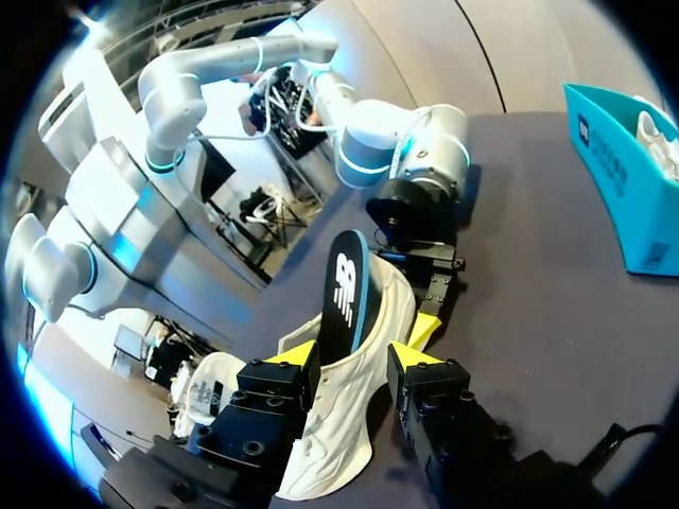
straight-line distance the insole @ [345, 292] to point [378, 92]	1917 mm.
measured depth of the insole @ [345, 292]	189 mm.
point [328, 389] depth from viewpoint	142 mm.
